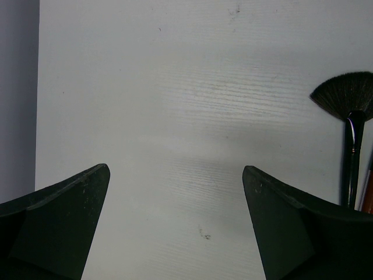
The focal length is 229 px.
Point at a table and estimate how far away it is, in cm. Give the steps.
Location: (175, 87)
Opposite edges: (37, 139), (342, 139)
Size in pixels = 342 - 37 = 305 px
Real size ≈ 41.4 cm
Depth = focal length × real size / size in pixels = 229 × 41.4 / 305 = 31.1 cm
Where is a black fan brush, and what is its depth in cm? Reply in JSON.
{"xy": [347, 99], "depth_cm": 22.8}
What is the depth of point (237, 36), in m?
0.26
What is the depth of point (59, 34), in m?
0.32
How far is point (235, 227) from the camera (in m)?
0.28
